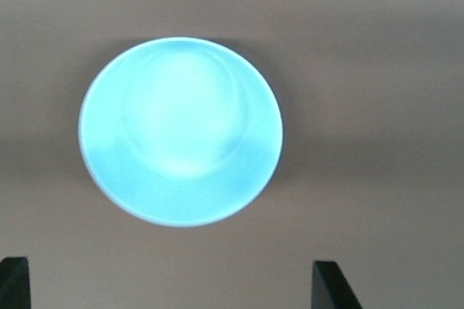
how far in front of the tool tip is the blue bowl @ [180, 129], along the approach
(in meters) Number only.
0.165
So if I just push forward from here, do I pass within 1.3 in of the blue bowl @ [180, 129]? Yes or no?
Yes
